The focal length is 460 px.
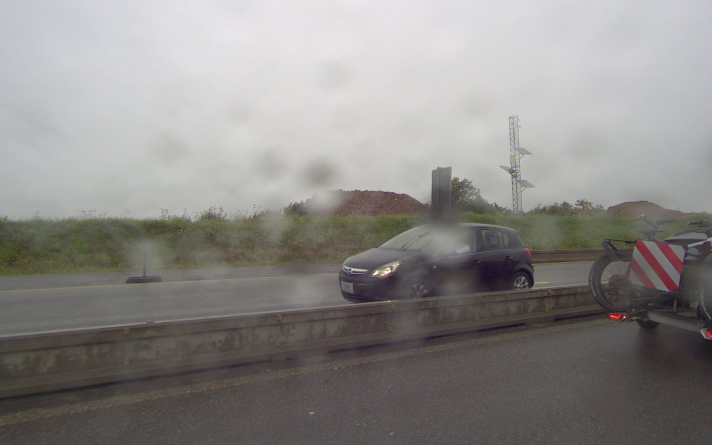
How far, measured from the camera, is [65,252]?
16.6 meters

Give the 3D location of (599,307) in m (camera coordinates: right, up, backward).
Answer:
(2.63, -0.89, -5.08)

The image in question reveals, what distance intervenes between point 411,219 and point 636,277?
21.7 meters

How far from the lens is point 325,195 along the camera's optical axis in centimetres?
3784

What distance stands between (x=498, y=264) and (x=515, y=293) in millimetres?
1541

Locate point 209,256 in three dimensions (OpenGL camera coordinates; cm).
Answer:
(-605, -137, -1871)

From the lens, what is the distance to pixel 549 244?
5.37 metres

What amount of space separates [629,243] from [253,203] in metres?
22.0

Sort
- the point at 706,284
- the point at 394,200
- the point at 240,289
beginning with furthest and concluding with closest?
1. the point at 394,200
2. the point at 240,289
3. the point at 706,284

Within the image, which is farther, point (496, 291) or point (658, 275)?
point (496, 291)

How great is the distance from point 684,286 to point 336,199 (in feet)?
107

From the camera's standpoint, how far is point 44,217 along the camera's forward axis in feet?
65.4

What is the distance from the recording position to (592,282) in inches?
204

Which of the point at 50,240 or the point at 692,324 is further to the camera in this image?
the point at 50,240

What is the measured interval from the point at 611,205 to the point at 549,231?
0.68 metres

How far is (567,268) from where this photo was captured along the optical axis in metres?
5.29

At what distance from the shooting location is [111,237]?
1820 cm

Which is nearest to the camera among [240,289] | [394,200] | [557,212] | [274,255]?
[557,212]

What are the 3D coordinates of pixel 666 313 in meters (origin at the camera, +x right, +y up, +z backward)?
(3.15, -0.89, -4.80)

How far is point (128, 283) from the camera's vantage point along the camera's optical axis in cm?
998

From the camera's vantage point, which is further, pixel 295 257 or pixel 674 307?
pixel 295 257

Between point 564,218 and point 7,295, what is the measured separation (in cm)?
928

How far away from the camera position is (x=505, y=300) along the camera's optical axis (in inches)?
270
